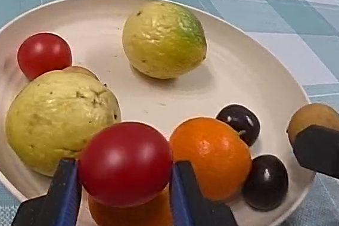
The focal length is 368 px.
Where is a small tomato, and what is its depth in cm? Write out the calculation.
Pixel: (44, 54)
Edge pixels: (18, 62), (68, 44)
Size in the image = √((68 − 18)² + (62 − 44)²) = 53 px
Physical size ≈ 3.0 cm
Depth = focal length × physical size ÷ size in the image = 368 × 3.0 ÷ 53 = 20.8 cm
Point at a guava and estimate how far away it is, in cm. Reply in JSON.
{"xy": [61, 121], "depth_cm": 13.9}
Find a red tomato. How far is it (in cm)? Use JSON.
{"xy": [126, 163], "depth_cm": 10.9}
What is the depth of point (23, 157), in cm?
14.6
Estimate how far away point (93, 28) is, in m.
0.263
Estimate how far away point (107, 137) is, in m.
0.115
